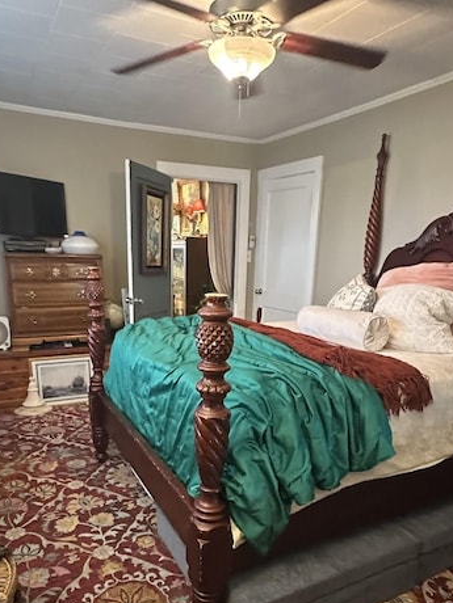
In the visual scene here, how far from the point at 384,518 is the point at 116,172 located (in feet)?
12.7

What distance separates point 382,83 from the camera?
3449 mm

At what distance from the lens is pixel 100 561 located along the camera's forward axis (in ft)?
6.08

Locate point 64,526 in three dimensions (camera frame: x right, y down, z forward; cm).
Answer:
(-83, 116, 210)

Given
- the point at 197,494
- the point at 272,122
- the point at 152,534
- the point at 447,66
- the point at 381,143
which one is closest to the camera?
the point at 197,494

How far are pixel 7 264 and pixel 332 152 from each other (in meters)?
2.95

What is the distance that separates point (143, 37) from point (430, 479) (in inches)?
110

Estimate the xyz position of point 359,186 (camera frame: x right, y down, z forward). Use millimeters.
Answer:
(1092, -883, 3978)

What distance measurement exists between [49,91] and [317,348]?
9.85 ft

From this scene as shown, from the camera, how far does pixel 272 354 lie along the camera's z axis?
83.0 inches

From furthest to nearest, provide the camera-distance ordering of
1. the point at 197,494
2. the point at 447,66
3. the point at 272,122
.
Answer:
1. the point at 272,122
2. the point at 447,66
3. the point at 197,494

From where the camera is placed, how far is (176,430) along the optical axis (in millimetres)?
1715

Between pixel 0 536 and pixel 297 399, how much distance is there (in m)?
1.62

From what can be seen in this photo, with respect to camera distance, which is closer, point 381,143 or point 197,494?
point 197,494

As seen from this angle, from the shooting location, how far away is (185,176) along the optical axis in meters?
4.91

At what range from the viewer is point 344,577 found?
1522mm

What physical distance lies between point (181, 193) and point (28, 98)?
9.29ft

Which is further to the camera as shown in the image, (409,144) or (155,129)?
(155,129)

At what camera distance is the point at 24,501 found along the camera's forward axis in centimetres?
230

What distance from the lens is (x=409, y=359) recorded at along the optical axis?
225 centimetres

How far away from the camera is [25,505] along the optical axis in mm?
2261

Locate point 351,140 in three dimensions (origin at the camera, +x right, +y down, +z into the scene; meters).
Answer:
(1.03, -1.26, 4.05)

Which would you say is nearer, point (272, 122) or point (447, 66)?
point (447, 66)
